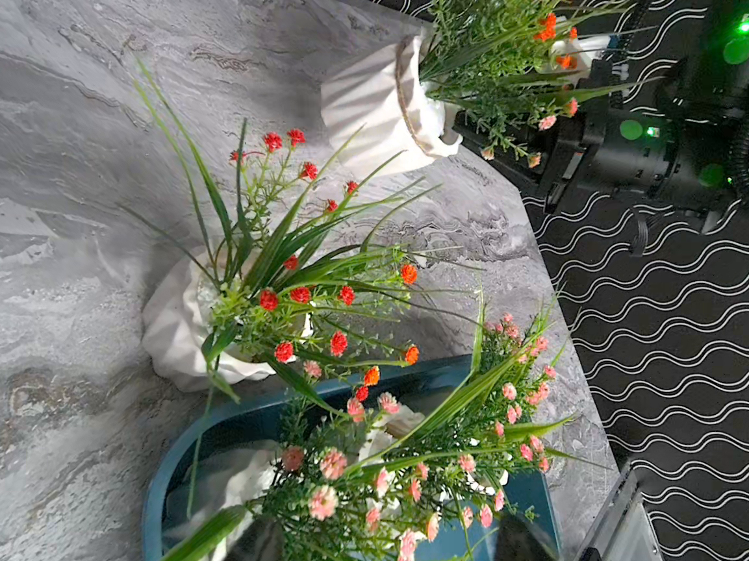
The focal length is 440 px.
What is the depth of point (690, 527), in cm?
68.0
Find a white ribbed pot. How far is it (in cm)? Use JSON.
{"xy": [380, 115], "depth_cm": 32.7}
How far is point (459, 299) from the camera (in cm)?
53.1
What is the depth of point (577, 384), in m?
0.68
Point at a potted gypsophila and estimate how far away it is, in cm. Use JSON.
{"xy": [497, 63], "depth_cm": 29.5}
